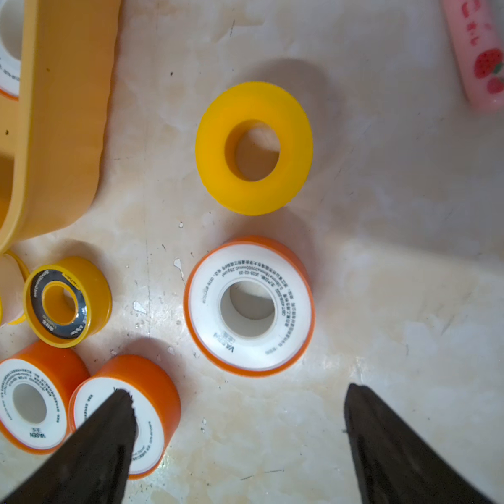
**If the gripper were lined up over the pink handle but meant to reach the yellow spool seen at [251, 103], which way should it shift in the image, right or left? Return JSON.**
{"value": "left"}

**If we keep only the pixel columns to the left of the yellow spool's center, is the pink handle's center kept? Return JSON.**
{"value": "no"}

